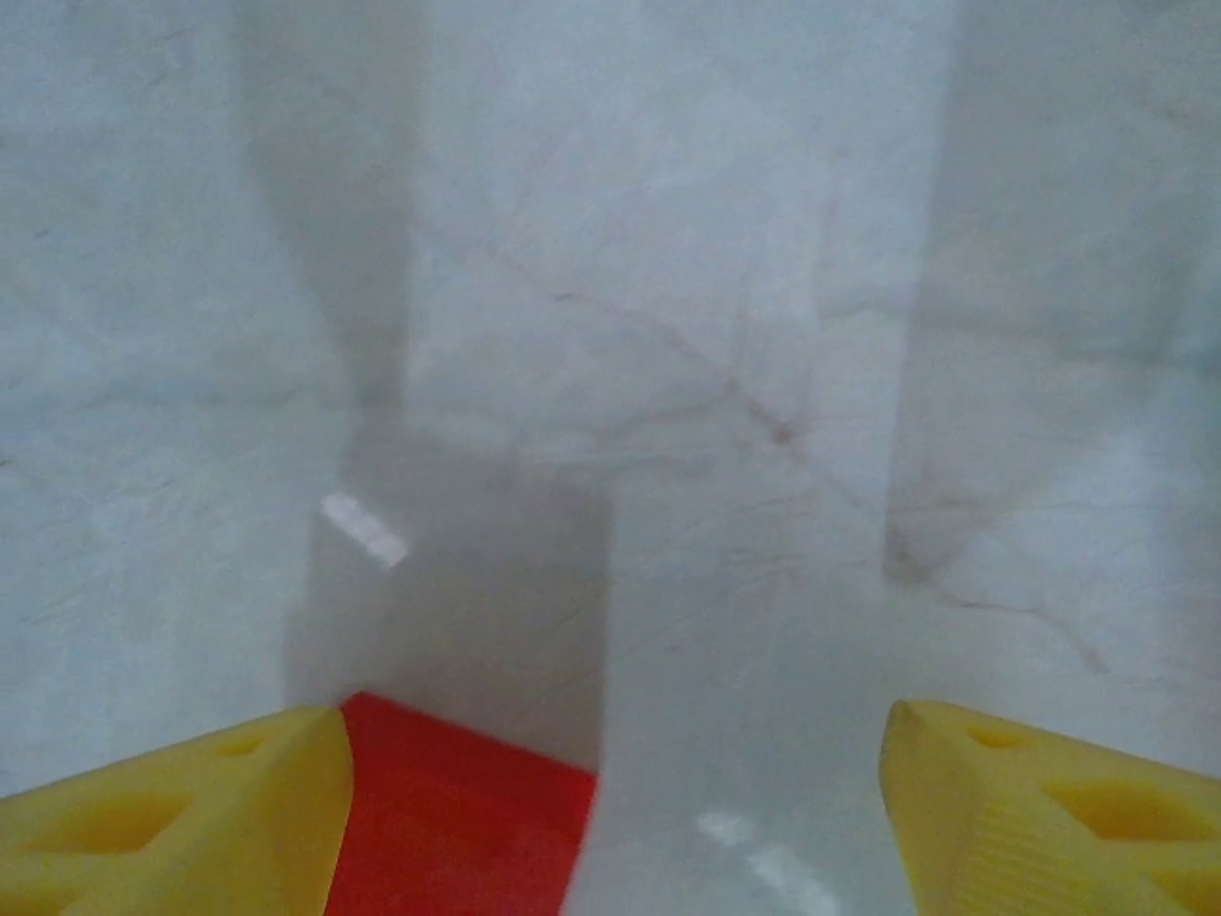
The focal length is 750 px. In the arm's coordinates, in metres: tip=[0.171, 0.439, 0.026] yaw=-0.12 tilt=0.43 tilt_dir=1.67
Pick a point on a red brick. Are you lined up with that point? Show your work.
Red brick: at (456, 821)
Going straight down, the gripper lands at: (622, 704)
Gap right in the picture ≈ -0.022 m
Gap up in the picture ≈ -0.015 m
Picture right, in the arm's axes = (cos(yaw), sin(yaw)) = (cos(-0.12), sin(-0.12)) = (0.993, -0.120)
Picture up, in the arm's axes = (-sin(yaw), cos(yaw)) = (0.120, 0.993)
Move = gap right × picture right + gap up × picture up = -0.022 × (0.993, -0.120) + (-0.015) × (0.120, 0.993) = (-0.024, -0.012) m
New position = tip + move = (0.171, 0.439) + (-0.024, -0.012) = (0.147, 0.427) m
Length of the move = √((-0.024)² + (-0.012)²) = 0.027 m
Lined up (within 0.02 m)? 0.027 ≥ 0.02, so no
